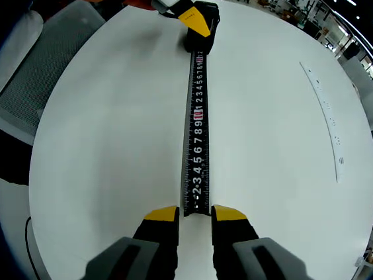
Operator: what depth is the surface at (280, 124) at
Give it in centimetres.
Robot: Approx. 16.6 cm.
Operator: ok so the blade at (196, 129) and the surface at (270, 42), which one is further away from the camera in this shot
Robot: The surface at (270, 42).
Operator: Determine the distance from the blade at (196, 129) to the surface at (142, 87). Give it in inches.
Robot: Approx. 3.9 in.
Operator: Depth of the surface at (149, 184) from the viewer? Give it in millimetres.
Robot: Approx. 138 mm.
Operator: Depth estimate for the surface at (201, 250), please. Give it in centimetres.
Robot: Approx. 11.6 cm.
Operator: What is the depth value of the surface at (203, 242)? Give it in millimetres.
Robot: Approx. 119 mm.
